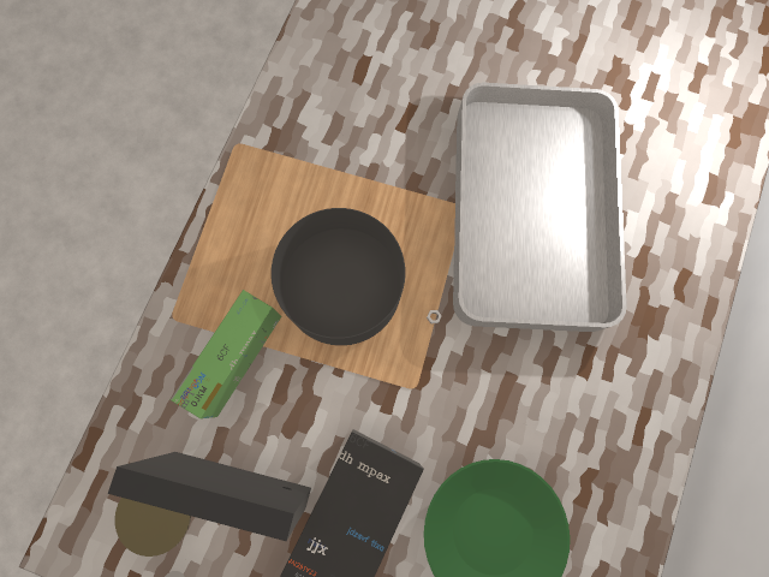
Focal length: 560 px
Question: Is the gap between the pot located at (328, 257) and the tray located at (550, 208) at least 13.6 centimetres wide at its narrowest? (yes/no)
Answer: no

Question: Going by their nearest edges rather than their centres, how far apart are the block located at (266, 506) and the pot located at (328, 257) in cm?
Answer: 17.1 centimetres

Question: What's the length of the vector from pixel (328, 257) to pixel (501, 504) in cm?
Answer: 37.0 centimetres

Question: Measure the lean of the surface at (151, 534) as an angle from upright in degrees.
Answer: 90 deg

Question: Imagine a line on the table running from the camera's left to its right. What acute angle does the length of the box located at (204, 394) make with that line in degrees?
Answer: 59 deg

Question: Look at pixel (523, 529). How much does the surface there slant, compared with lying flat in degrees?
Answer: 0 deg

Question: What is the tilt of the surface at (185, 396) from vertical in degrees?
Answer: 90 deg

